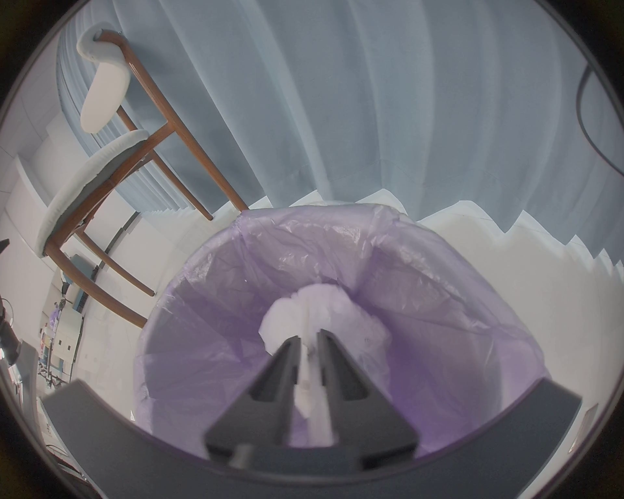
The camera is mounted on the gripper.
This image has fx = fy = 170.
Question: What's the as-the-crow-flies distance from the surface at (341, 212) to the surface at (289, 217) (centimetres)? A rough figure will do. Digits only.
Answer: 4

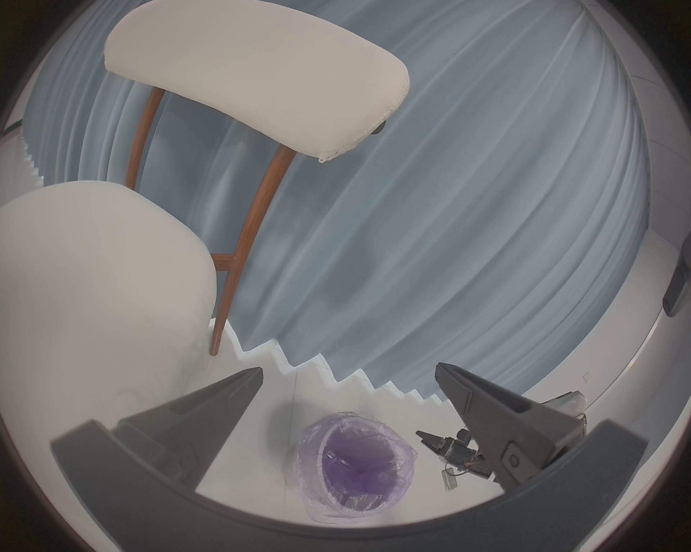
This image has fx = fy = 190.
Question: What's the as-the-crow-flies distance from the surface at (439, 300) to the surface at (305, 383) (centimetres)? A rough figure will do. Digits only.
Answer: 55

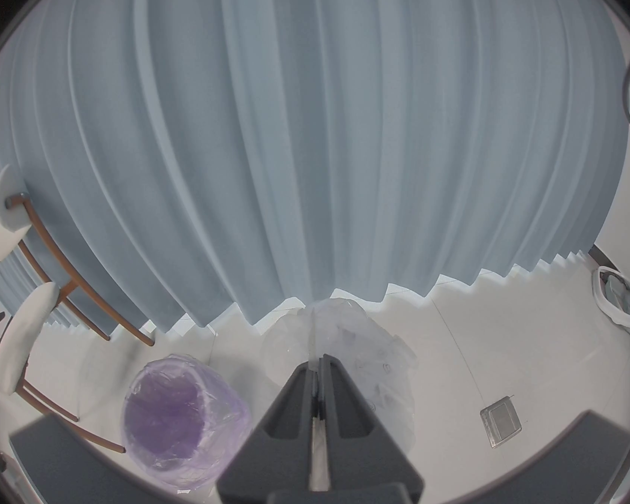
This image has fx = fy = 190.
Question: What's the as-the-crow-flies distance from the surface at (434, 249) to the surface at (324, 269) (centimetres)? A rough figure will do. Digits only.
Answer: 33

